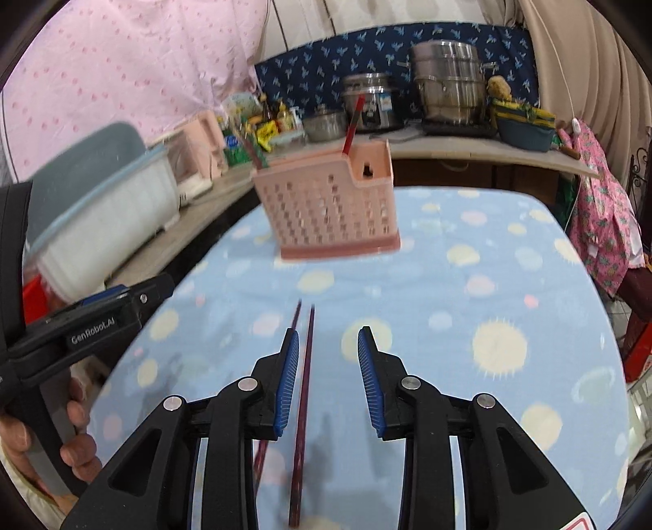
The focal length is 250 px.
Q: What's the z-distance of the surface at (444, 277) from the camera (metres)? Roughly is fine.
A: 0.29
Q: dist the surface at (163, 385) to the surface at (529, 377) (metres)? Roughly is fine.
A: 0.41
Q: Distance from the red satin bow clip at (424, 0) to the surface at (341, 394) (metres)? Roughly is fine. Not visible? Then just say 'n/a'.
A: n/a
